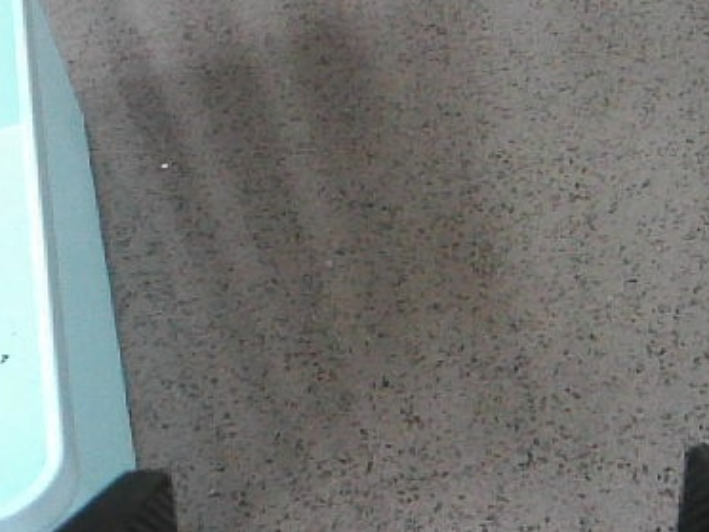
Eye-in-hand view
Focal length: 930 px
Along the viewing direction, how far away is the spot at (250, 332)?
40.0cm

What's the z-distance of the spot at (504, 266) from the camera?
39.7cm

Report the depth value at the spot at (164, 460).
36.5cm

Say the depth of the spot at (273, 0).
56.6cm

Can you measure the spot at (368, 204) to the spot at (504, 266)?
7.6cm

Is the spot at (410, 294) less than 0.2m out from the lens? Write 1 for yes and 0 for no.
0

